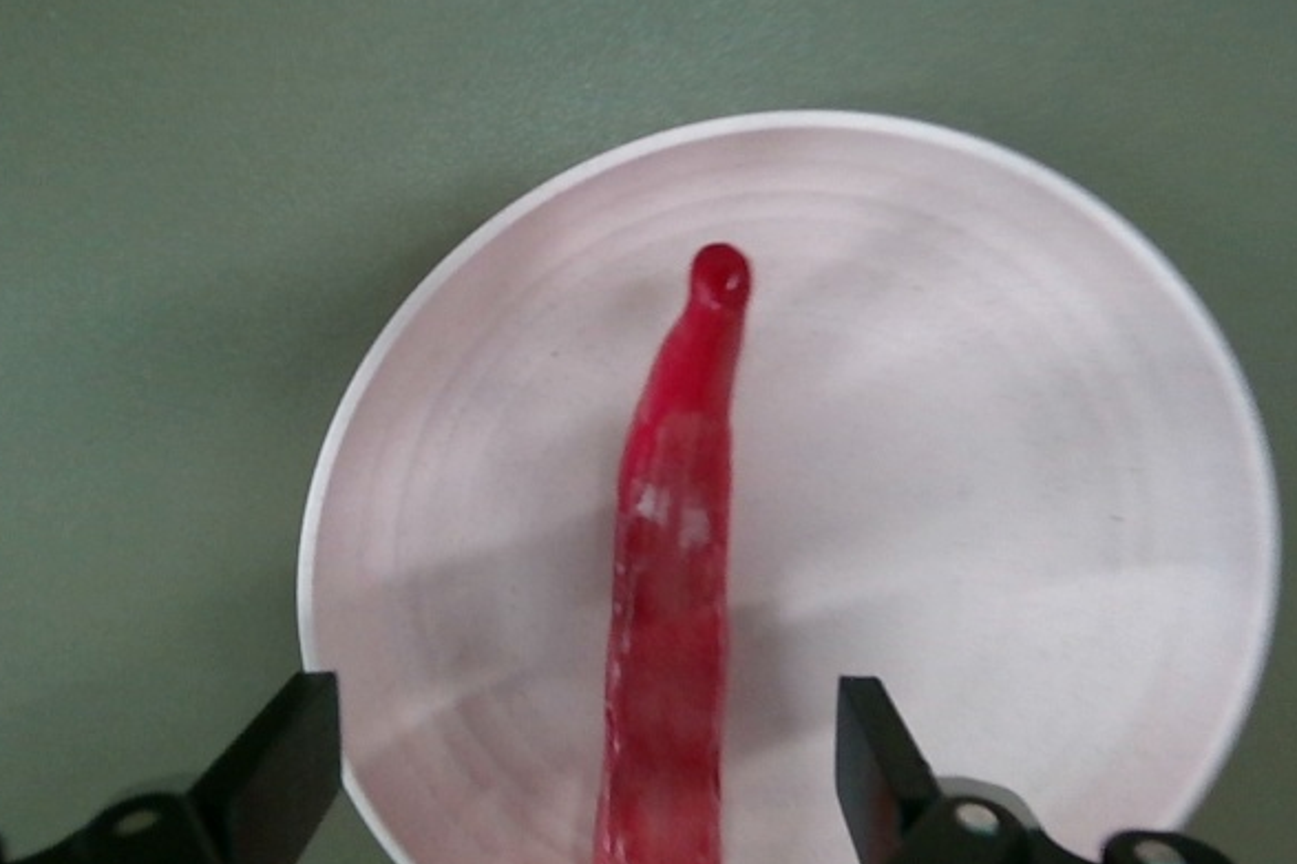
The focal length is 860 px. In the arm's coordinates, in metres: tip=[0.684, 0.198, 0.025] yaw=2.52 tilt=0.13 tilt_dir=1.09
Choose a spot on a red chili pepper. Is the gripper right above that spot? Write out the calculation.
Red chili pepper: pixel (666, 683)
Where the gripper would land: (597, 616)
Gap right in the image ~ 0.014 m
Gap up in the image ~ -0.002 m
Image right, in the arm's axes = (cos(yaw), sin(yaw)) = (cos(2.52), sin(2.52)) = (-0.813, 0.582)
Image up, in the arm's axes = (-sin(yaw), cos(yaw)) = (-0.582, -0.813)
Move = gap right * image right + gap up * image up = 0.014 * (-0.813, 0.582) + (-0.002) * (-0.582, -0.813) = (-0.010, 0.010) m
Goal = tip + move = (0.684, 0.198) + (-0.010, 0.010) = (0.674, 0.208) m
Distance to move = sqrt((-0.010)**2 + 0.010**2) = 0.014 m
Lined up (within 0.02 m)? 0.014 < 0.02, so yes
